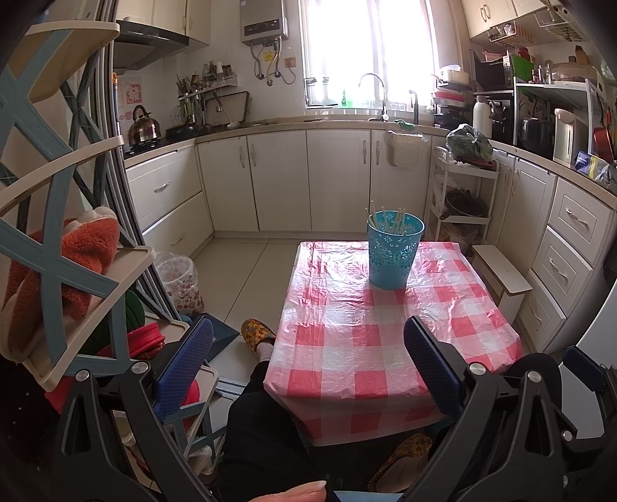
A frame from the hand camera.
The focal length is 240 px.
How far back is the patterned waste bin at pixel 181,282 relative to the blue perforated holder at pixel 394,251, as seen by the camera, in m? around 0.444 m
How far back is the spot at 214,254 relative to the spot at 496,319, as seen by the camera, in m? around 1.156 m
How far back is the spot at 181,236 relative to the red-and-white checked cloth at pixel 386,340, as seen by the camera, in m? around 0.884 m
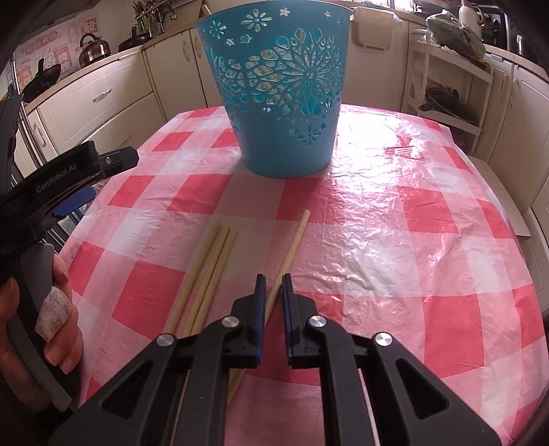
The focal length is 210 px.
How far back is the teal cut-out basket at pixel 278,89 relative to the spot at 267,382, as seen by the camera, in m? around 0.033 m
